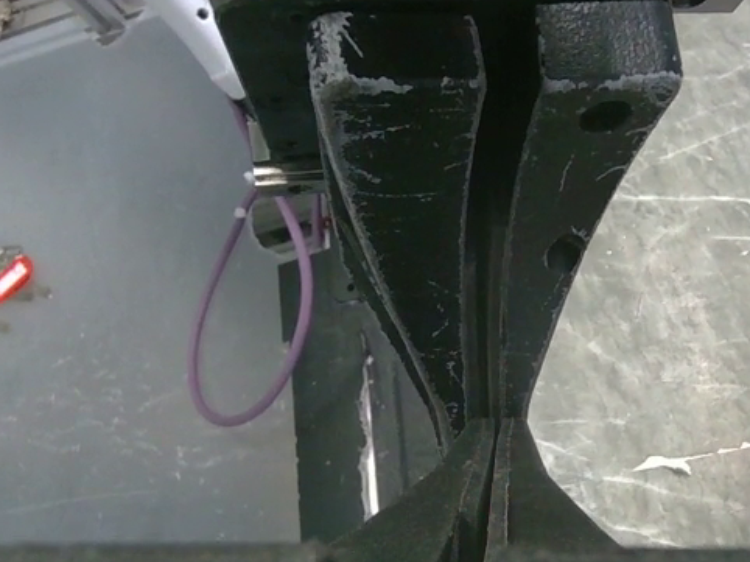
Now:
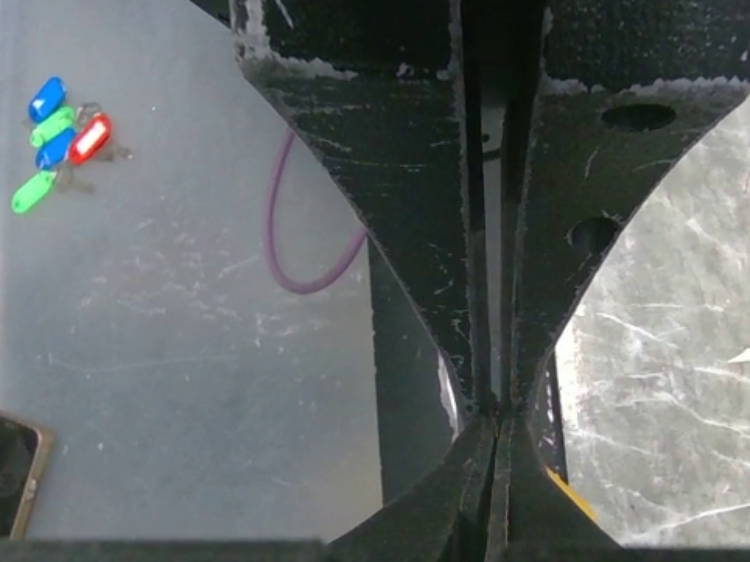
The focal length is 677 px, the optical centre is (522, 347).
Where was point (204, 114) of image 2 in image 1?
[130, 255]
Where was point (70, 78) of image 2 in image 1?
out of view
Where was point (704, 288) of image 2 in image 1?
[606, 404]
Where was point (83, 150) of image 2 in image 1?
[1, 290]
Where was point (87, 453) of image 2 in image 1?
out of view
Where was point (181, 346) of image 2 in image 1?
[95, 483]
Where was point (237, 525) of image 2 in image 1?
out of view
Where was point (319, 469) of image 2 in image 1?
out of view
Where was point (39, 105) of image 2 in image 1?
out of view
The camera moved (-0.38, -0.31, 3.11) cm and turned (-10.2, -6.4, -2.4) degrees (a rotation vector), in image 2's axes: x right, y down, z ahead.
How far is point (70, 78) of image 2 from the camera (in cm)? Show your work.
Match in image 1: out of view, so can't triangulate
Depth ≈ 59.0 cm
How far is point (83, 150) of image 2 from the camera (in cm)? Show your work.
Match in image 1: (1, 290)
Lens distortion: too large to triangulate
Depth ≈ 56.0 cm
